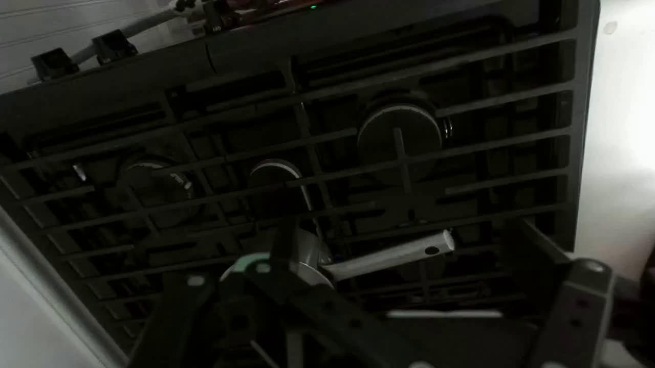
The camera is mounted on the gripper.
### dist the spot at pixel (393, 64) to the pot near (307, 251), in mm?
It's about 233 mm.

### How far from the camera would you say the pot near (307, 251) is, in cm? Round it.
Maybe 45 cm.

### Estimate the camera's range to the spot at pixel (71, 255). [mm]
The depth is 570 mm.

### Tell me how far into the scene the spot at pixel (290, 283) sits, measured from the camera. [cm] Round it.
About 11 cm.

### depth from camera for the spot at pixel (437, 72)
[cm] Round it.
About 40 cm.

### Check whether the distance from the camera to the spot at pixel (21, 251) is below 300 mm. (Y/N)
N

